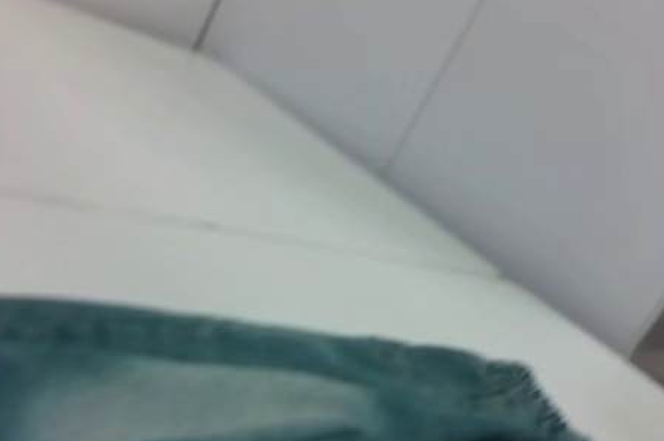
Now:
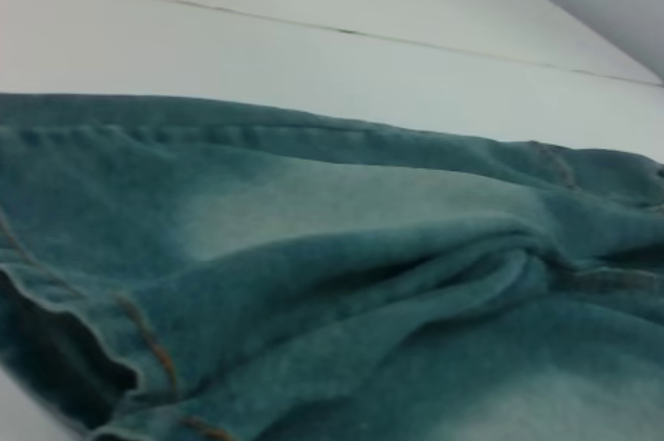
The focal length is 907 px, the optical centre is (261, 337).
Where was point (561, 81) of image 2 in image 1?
[406, 275]
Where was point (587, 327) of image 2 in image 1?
out of view
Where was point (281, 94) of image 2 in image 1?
[137, 290]
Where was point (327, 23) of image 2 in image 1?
[188, 220]
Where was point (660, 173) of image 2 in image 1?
[488, 369]
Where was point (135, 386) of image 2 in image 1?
out of view
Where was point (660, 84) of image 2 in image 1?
[498, 275]
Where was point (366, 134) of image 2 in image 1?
[215, 331]
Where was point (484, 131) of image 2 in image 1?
[331, 325]
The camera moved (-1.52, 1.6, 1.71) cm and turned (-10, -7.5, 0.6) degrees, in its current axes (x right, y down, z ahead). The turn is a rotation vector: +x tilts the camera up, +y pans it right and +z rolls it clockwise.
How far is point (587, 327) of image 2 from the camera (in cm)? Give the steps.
Same point in image 1: out of view, so can't triangulate
Depth by eye: about 40.0 cm
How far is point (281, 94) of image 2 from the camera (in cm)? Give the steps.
Same point in image 1: (137, 290)
Lens distortion: small
Without the rotation = (137, 290) rotated by (10, 7.5, -0.6) degrees = (254, 130)
Shift in y = 130 - 94 = 36 px
Pixels from centre = 130 - 337 = -207 px
Depth = (focal length * move down - pixels from centre * move ahead) / shift = (907 * 1.6 - (-207) * 1.71) / 36 = (1451.2 - (-353.97)) / 36 = 1805.17 / 36 = 50.1 cm
